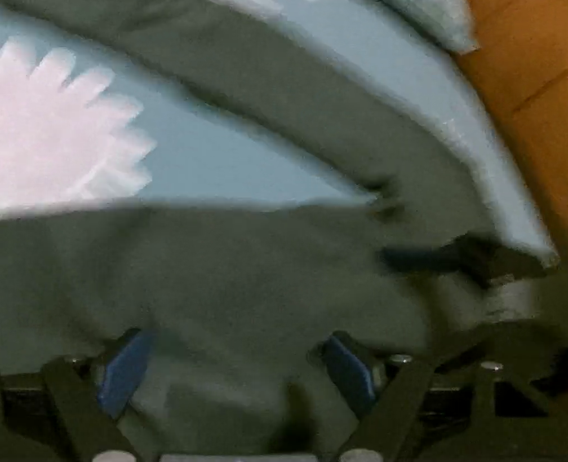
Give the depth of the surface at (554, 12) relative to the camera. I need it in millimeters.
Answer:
About 759 mm.
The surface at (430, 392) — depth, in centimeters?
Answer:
About 8.6 cm.
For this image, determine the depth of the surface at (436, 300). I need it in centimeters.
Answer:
About 30.5 cm.
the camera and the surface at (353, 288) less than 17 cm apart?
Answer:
No.
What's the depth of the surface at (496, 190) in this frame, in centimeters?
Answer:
About 61.9 cm.
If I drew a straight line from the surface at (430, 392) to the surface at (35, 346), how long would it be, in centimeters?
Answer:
About 12.1 cm.
